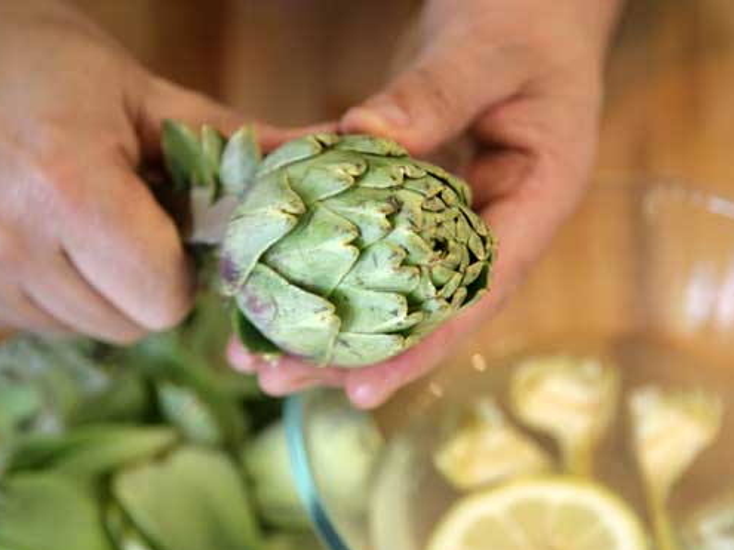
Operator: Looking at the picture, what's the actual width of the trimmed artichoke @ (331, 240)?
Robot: 0.057 meters.
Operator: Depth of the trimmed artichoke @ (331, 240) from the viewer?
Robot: 0.384 meters.
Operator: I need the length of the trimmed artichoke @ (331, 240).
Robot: 0.082 meters.
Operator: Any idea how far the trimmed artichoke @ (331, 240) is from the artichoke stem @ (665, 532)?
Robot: 0.210 meters.
